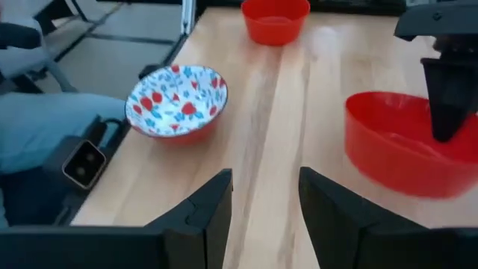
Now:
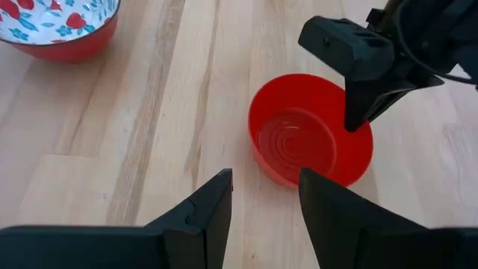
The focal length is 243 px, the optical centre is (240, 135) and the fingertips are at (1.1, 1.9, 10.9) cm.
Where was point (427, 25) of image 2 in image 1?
out of view
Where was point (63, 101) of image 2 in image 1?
[174, 177]
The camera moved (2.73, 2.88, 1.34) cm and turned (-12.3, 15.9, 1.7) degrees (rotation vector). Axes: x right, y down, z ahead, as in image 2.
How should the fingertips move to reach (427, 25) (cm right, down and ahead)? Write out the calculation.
In image 1: out of view, so can't triangulate
Estimated depth ≈ 15.5 cm
Right of the camera ≈ 12.1 cm
Down from the camera ≈ -7.2 cm
Offset = (right, down, depth) − fingertips = (12.1, -7.2, 15.5) − (1.1, 1.9, 10.9) = (11.0, -9.1, 4.6) cm
Is that point where the fingertips would close? no
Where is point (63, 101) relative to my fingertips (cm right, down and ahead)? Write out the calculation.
In image 1: (174, 177)
Lens distortion: small, but the parallax is too slight for a reliable depth
Estimated depth ≈ 23.8 cm
Right of the camera ≈ -17.6 cm
Down from the camera ≈ -3.4 cm
Offset = (right, down, depth) − fingertips = (-17.6, -3.4, 23.8) − (1.1, 1.9, 10.9) = (-18.7, -5.3, 12.9) cm
Is that point where the fingertips would close? no
